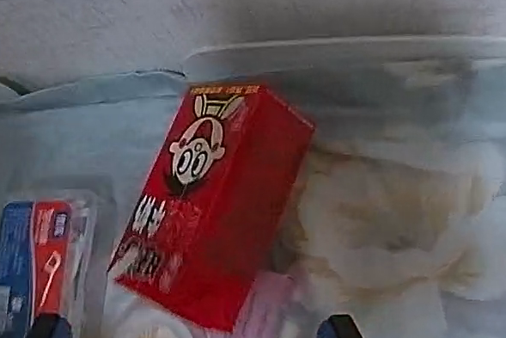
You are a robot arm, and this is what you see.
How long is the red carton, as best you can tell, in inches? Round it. 3
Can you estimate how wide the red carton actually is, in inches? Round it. 2
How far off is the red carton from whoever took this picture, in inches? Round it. 7
